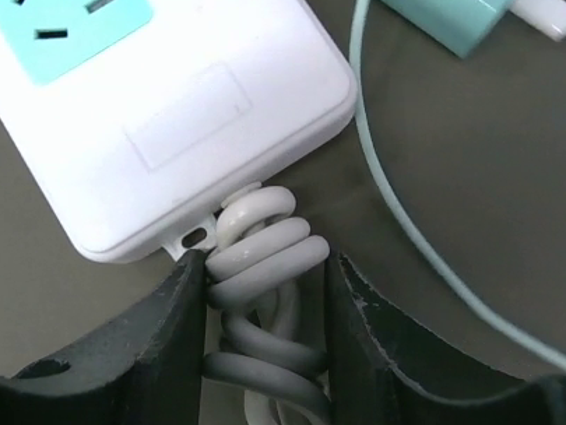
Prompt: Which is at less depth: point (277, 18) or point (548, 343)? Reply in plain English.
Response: Point (277, 18) is closer.

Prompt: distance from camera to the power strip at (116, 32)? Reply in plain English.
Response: It's 12.8 centimetres away.

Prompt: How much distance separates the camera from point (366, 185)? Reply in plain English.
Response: It's 15.7 centimetres away.

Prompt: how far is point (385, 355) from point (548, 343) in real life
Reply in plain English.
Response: 9.6 centimetres

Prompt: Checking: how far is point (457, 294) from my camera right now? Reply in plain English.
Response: 15.5 centimetres.

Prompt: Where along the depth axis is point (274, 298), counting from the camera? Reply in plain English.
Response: Point (274, 298) sits about 13.9 centimetres away.

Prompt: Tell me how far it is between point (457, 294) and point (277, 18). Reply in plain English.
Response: Roughly 9.0 centimetres in a straight line.

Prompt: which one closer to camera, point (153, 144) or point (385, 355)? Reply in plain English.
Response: Point (385, 355) is the nearer one.

